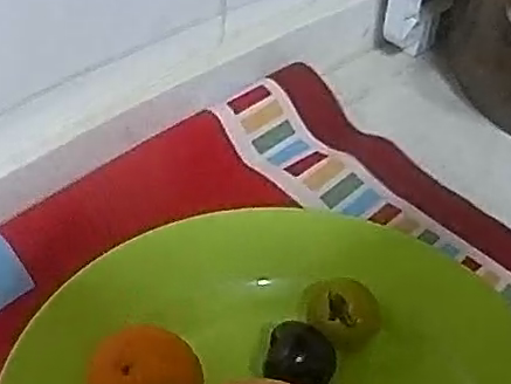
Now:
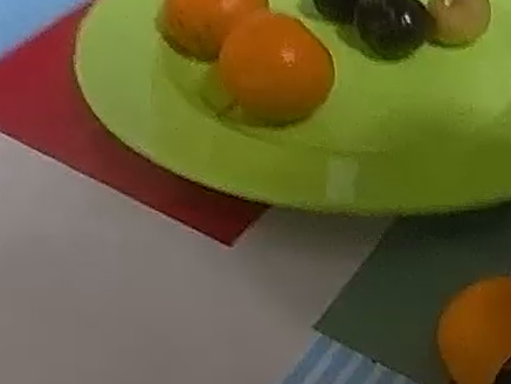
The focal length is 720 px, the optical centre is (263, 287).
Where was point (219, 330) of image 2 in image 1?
out of view
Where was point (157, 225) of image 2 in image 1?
out of view
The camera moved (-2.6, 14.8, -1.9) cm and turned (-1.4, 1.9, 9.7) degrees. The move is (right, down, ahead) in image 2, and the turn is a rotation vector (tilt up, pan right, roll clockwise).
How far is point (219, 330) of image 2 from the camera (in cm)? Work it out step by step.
Same point in image 1: out of view, so can't triangulate
Estimated depth ≈ 20.2 cm
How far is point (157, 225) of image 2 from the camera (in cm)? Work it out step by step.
Same point in image 1: out of view, so can't triangulate
Estimated depth ≈ 22.9 cm
